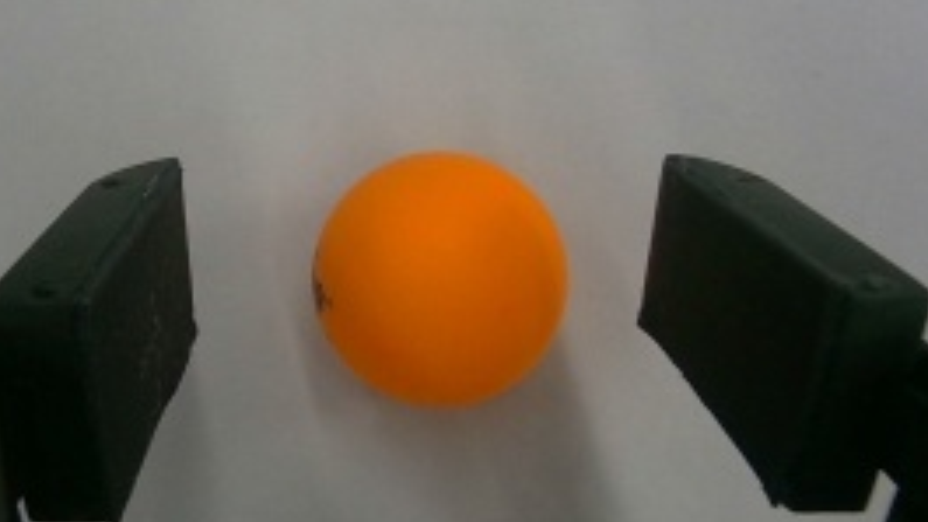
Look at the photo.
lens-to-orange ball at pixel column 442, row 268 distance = 11 centimeters
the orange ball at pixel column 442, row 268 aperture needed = 4 centimeters
